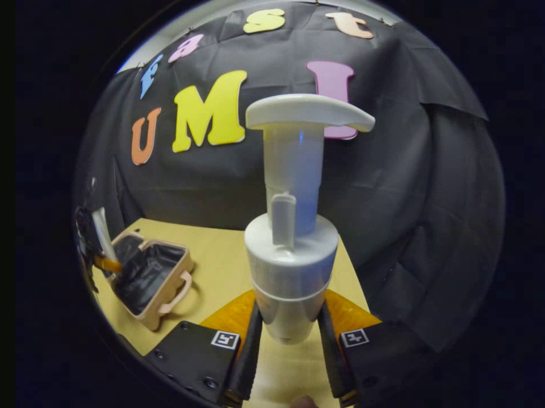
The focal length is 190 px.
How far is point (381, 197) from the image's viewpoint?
2.059ft

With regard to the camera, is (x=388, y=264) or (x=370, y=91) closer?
(x=370, y=91)

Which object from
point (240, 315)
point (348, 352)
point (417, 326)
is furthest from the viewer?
point (417, 326)

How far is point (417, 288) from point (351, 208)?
54.2 centimetres

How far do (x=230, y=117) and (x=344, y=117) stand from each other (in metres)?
0.665

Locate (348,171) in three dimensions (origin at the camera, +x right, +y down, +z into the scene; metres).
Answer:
(0.269, -0.137, 0.624)

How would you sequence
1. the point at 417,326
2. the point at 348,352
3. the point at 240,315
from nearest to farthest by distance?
the point at 348,352 < the point at 240,315 < the point at 417,326

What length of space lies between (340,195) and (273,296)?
635 millimetres

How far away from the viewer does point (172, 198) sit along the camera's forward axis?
780mm

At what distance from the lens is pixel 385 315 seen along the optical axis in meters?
0.694

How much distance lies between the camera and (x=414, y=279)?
1.946ft

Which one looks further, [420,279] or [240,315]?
[420,279]

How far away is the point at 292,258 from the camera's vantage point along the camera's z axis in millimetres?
75

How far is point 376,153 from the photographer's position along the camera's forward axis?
0.579m

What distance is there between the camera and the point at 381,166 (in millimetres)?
591

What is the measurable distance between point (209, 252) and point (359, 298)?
501 mm

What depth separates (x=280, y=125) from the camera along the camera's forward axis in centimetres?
6.5

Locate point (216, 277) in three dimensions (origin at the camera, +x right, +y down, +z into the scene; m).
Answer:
(-0.163, 0.232, 0.470)

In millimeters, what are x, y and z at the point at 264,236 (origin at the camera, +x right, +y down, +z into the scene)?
(-4, 17, 89)

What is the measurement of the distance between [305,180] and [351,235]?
28.73 inches

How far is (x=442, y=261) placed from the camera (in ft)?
1.562

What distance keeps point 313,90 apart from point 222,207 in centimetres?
61.6
